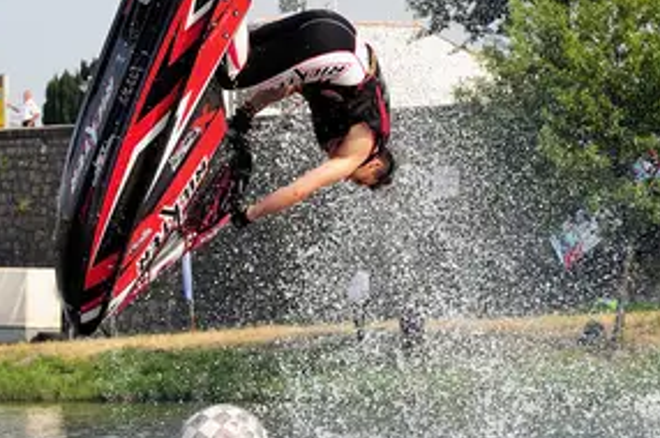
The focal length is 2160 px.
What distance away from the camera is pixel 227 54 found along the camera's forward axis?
13.9 m

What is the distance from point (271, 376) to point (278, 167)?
5.26 metres

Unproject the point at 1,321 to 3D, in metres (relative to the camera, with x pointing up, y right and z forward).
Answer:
(-2.69, -8.62, 56.13)

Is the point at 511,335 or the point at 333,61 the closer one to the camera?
the point at 333,61

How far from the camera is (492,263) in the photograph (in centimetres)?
5179

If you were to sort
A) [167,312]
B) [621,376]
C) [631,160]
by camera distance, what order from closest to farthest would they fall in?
1. [621,376]
2. [631,160]
3. [167,312]

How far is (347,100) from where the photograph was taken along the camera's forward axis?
14422 millimetres

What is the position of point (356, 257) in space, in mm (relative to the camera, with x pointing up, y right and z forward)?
(-933, 649, 52885)

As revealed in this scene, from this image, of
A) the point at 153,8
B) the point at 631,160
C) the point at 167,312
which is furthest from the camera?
the point at 167,312

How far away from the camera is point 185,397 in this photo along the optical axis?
4007cm

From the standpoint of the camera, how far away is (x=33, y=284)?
183 feet

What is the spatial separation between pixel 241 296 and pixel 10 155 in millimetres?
9458

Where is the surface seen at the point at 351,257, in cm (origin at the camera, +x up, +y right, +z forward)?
(-93, 53, 5272)

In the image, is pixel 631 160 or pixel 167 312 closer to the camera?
pixel 631 160

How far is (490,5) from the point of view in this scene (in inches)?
2272

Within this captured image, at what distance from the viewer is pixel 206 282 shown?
54888mm

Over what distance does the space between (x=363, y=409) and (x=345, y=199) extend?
49.7 ft

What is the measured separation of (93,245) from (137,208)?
0.37 metres

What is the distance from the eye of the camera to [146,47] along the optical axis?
1358 cm

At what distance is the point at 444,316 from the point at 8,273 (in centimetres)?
1431

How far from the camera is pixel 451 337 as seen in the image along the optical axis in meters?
42.5

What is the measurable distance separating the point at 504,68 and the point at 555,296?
19.5ft

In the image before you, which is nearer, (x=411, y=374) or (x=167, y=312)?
(x=411, y=374)
